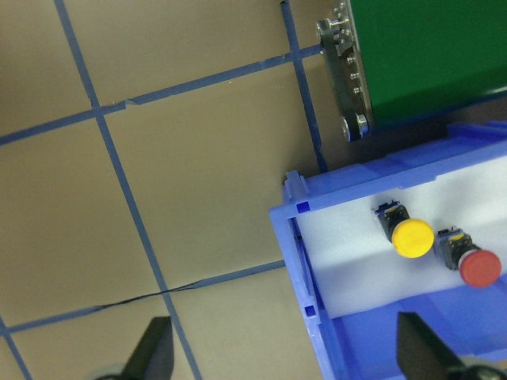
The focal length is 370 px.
> how much distance between gripper fingers and the yellow button at (413, 237)
In mm, please. Digits only.
225
> gripper has to go right for the white foam at (361, 275)?
Yes.
> tcp to the red cap at (481, 265) along the approach axis, how far
In mm, please. Digits only.
188
> Would moving the gripper 400 mm in its pointing direction leave it still before the white foam at (361, 275)?
No.
